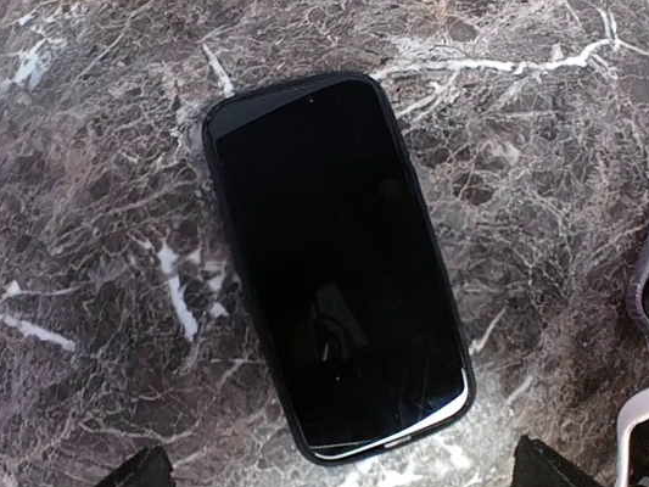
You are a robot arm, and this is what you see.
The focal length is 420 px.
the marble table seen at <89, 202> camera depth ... 16cm
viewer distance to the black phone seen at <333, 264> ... 15cm
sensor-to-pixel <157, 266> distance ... 16cm
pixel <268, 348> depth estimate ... 15cm
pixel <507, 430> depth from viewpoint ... 16cm
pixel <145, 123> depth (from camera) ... 17cm
